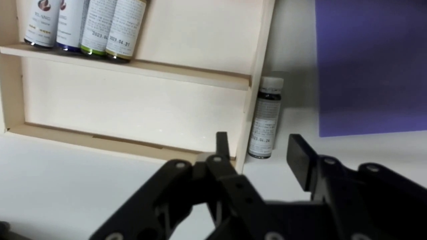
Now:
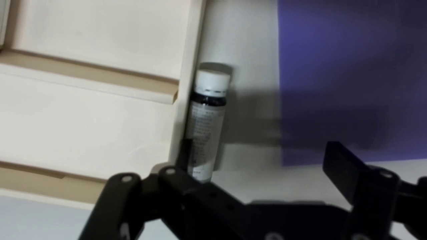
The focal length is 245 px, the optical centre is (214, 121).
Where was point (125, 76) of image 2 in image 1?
[211, 74]
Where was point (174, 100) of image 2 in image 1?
[249, 87]
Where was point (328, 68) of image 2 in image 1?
[357, 62]
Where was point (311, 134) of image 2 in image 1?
[346, 112]
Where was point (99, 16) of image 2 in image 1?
[194, 34]
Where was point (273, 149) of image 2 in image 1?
[316, 124]
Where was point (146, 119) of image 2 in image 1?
[223, 104]
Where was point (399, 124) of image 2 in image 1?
[416, 102]
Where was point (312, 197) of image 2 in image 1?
[349, 162]
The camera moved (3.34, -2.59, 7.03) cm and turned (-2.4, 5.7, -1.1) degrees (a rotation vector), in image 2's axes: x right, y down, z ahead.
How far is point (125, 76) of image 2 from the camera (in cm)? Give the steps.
In image 1: (211, 74)
Lens distortion: small
Without the rotation = (211, 74) rotated by (2.4, -5.7, 1.1) degrees = (187, 63)
Parallax in x = 187 − 125 = 62 px
Pixels from centre = 187 − 214 = -27 px
Depth = (focal length × move right − pixels from centre × move ahead) / parallax = (245 × 3.34 − (-27) × 7.03) / 62 = (818.3 − (-189.81)) / 62 = 1008.11 / 62 = 16.3 cm
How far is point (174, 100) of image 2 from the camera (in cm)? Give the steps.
In image 1: (249, 87)
Lens distortion: small
Without the rotation = (249, 87) rotated by (2.4, -5.7, 1.1) degrees = (225, 77)
Parallax in x = 225 − 174 = 51 px
Pixels from centre = 225 − 214 = 11 px
Depth = (focal length × move right − pixels from centre × move ahead) / parallax = (245 × 3.34 − 11 × 7.03) / 51 = (818.3 − 77.33) / 51 = 740.97 / 51 = 14.5 cm
